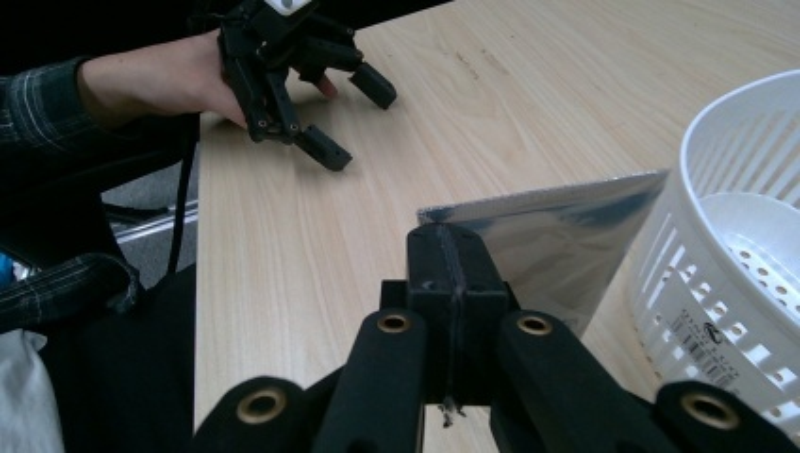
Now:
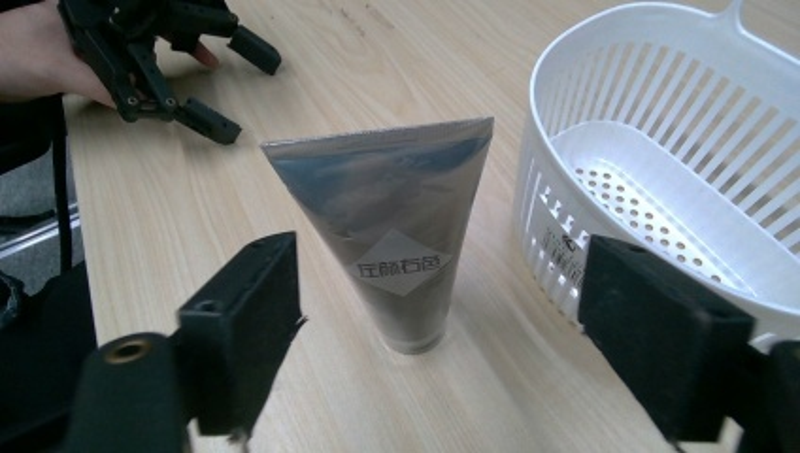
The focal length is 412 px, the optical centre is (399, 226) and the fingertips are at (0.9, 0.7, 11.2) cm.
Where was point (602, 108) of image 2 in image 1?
[750, 179]
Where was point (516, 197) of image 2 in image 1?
[634, 266]
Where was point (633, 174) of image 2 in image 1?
[781, 257]
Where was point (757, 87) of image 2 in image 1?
out of view
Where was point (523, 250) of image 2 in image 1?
[638, 324]
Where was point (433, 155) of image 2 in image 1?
[597, 212]
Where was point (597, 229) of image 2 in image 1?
[760, 324]
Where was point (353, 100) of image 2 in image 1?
[461, 141]
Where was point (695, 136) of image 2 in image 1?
out of view
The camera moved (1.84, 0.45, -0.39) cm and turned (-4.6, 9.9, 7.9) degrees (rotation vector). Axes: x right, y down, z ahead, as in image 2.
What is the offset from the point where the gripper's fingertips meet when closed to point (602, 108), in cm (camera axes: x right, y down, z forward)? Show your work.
In image 1: (750, 179)
Lens distortion: small
With the camera's turn undone = (750, 179) rotated by (4.6, -9.9, -7.9) degrees = (636, 114)
Disparity in x = 636 − 602 = 34 px
Pixels from centre = 636 − 399 = 237 px
Depth = (focal length × move right − pixels from centre × move ahead) / disparity = (412 × 1.84 − 237 × (-0.39)) / 34 = (758.08 − (-92.43)) / 34 = 850.51 / 34 = 25.0 cm
Right of the camera ≈ 12.5 cm
Down from the camera ≈ -7.2 cm
Offset = (right, down, depth) − fingertips = (12.5, -7.2, 25.0) − (0.9, 0.7, 11.2) = (11.6, -7.9, 13.8) cm
Is that point where the fingertips would close? no
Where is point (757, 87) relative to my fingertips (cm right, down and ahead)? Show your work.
In image 1: out of view, so can't triangulate
Depth by eye ≈ 18.0 cm
Right of the camera ≈ 15.8 cm
Down from the camera ≈ -6.1 cm
Offset = (right, down, depth) − fingertips = (15.8, -6.1, 18.0) − (0.9, 0.7, 11.2) = (14.9, -6.8, 6.8) cm
Is that point where the fingertips would close? no
